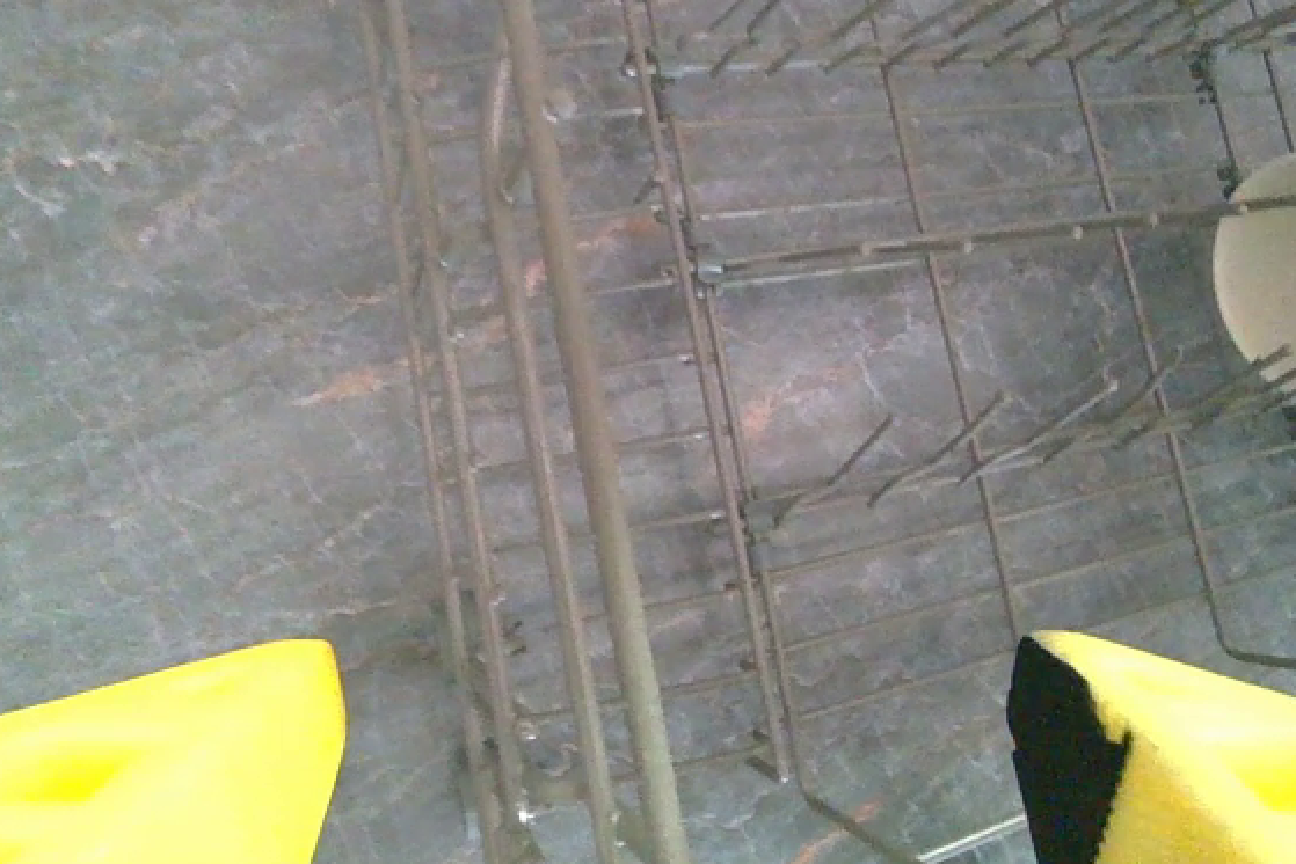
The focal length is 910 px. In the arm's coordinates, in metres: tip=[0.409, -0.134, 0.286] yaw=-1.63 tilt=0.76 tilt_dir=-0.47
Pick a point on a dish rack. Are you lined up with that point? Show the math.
Dish rack: pixel (821, 121)
Spot straight below the gripper: (423, 595)
Offset right in the image ~ 0.175 m
Offset up in the image ~ 0.218 m
Image right, in the arm's axes = (cos(yaw), sin(yaw)) = (cos(-1.63), sin(-1.63)) = (-0.059, -0.998)
Image up, in the arm's axes = (-sin(yaw), cos(yaw)) = (0.998, -0.059)
Move = offset right * image right + offset up * image up = 0.175 * (-0.059, -0.998) + 0.218 * (0.998, -0.059) = (0.207, -0.188) m
New position = tip + move = (0.409, -0.134) + (0.207, -0.188) = (0.616, -0.322) m
Distance to move = sqrt(0.207**2 + (-0.188)**2) = 0.280 m
Lined up (within 0.02 m)? 0.280 >= 0.02, so no
